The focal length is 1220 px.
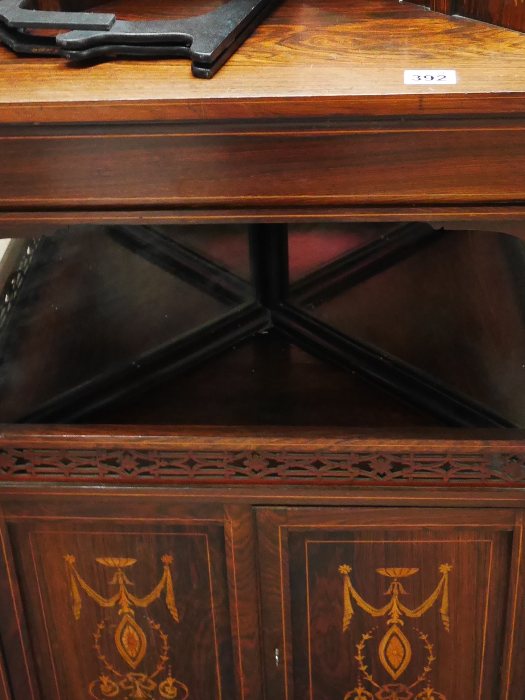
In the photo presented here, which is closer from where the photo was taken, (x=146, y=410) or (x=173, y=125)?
(x=173, y=125)

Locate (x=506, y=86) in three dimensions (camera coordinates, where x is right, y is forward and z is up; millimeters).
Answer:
(221, 1084, 238)

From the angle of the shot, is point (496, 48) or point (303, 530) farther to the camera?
point (303, 530)

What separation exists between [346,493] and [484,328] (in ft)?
0.90

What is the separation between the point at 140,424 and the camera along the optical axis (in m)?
1.42

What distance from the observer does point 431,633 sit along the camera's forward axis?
1491 millimetres

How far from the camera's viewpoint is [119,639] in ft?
5.02

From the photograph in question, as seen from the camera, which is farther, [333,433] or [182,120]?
[333,433]

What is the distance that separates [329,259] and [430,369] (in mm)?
208

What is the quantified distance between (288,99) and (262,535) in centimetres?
55

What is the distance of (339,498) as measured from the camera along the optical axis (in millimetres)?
1377

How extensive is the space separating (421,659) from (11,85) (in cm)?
84

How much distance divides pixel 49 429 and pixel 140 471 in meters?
0.11

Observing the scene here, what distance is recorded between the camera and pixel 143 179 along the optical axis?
3.80 feet

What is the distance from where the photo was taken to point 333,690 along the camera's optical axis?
1551 millimetres

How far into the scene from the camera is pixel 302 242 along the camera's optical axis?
1598 millimetres

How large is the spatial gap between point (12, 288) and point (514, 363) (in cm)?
61

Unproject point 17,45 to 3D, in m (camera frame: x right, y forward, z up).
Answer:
(-0.25, 1.20, 0.31)

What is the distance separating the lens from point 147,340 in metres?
1.54

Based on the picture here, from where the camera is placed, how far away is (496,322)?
4.82ft

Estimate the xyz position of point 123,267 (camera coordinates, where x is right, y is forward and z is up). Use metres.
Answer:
(-0.18, 1.57, 0.11)
